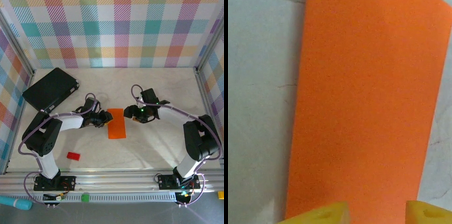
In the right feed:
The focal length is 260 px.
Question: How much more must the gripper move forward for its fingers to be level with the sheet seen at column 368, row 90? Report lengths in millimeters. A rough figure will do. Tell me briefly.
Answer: 41 mm forward.

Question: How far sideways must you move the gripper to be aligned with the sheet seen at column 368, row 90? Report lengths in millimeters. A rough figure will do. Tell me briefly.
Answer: Close to 3 mm left.

